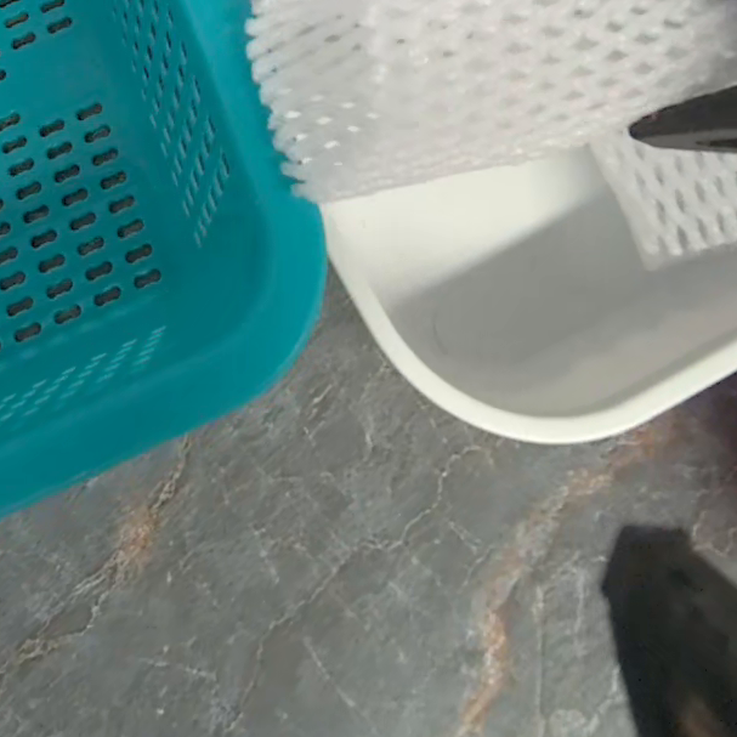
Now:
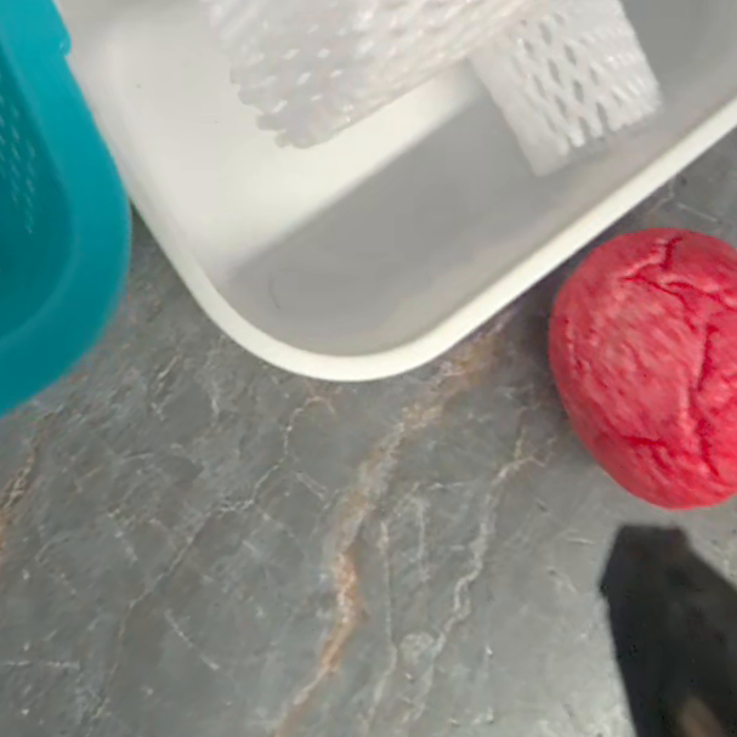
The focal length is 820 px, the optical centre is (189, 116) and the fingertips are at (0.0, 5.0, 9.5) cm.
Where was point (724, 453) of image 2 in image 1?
out of view
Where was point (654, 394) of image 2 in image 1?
out of view
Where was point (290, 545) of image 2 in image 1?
[437, 594]
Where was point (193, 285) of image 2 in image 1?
[366, 313]
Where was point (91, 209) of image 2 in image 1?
[287, 234]
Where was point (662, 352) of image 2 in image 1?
out of view
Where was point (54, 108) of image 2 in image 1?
[247, 123]
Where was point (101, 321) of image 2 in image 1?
[289, 353]
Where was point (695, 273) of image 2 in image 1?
out of view
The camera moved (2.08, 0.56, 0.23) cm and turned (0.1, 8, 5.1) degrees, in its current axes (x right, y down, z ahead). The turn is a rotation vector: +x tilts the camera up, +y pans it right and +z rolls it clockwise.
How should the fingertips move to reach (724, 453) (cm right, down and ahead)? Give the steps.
Match in image 1: out of view, so can't triangulate
Depth ~ 20.7 cm
Right of the camera ~ 13.5 cm
Down from the camera ~ 8.0 cm
From the fingertips = (right, down, depth) - fingertips = (13.5, 8.0, 20.7) - (0.0, 5.0, 9.5) = (13.5, 3.0, 11.2) cm
Is that point where the fingertips would close? no
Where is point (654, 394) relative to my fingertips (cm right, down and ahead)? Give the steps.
Match in image 1: out of view, so can't triangulate
Depth ~ 21.5 cm
Right of the camera ~ 12.2 cm
Down from the camera ~ 6.8 cm
From the fingertips = (right, down, depth) - fingertips = (12.2, 6.8, 21.5) - (0.0, 5.0, 9.5) = (12.2, 1.8, 12.0) cm
Is that point where the fingertips would close? no
